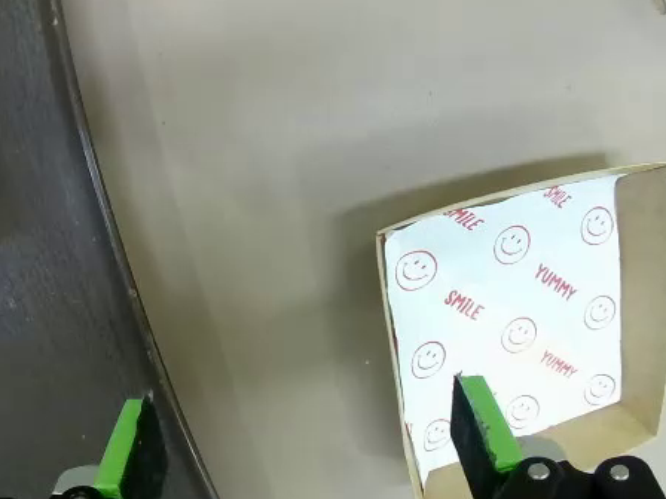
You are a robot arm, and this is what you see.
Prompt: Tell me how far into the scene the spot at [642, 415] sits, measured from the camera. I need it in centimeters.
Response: Looks like 24.4 cm.

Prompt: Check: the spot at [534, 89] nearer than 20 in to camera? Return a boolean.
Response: True

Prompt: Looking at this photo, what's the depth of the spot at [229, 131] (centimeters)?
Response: The depth is 20.2 cm.

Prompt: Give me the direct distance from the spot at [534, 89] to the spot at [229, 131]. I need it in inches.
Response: They're about 5.1 in apart.

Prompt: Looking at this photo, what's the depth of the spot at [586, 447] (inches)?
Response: The spot at [586, 447] sits about 9.6 in away.

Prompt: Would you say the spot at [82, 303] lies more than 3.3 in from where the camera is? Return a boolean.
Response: True

